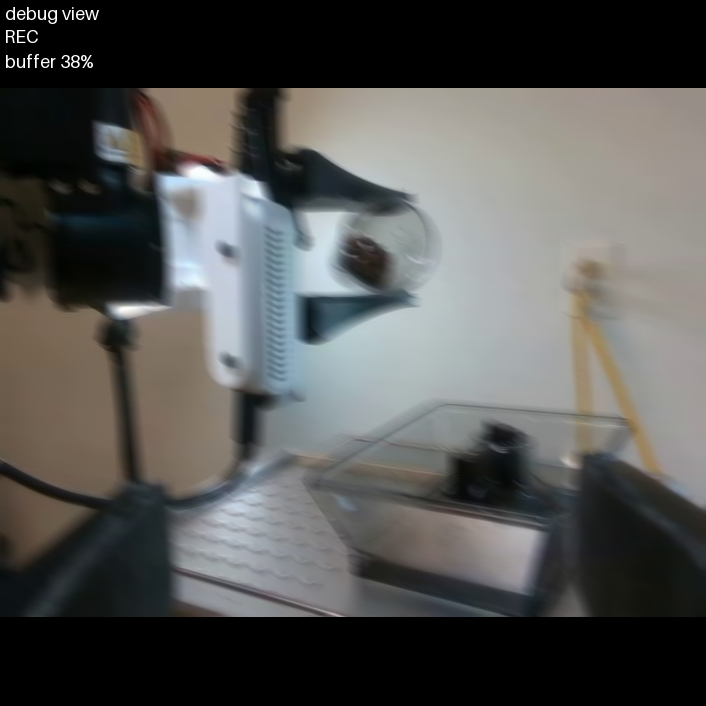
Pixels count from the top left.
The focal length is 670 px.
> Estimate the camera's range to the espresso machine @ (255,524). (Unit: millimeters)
About 447 mm.
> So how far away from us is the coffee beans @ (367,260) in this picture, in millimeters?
About 376 mm.
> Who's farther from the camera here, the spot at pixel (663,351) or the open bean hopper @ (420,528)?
The spot at pixel (663,351).
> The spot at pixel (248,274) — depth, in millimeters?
About 278 mm.
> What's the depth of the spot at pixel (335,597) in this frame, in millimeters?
About 347 mm.
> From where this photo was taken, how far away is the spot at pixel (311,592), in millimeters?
About 355 mm.
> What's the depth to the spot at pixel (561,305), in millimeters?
About 1167 mm.
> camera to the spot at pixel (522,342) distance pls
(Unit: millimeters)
About 1206 mm.
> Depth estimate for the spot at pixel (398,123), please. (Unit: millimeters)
About 1277 mm.
